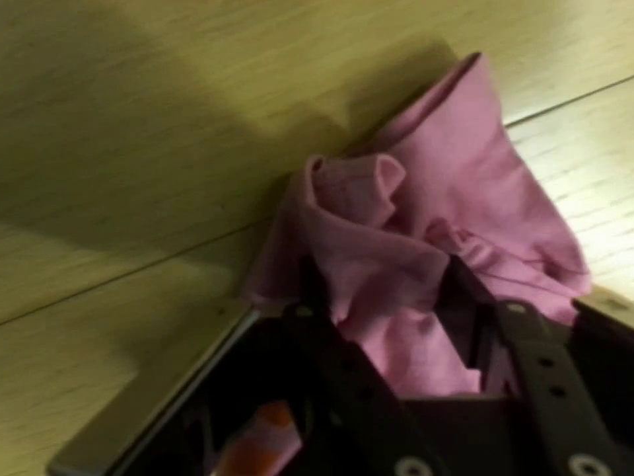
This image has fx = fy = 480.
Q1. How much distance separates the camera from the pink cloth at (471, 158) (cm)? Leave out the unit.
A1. 15.9

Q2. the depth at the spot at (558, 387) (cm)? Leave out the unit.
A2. 9.7

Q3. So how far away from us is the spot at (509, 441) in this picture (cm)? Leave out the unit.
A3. 9.1

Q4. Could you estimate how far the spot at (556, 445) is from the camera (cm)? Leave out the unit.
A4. 8.2

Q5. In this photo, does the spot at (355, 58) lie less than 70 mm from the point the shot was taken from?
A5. nope

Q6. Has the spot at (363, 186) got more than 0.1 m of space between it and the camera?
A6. yep

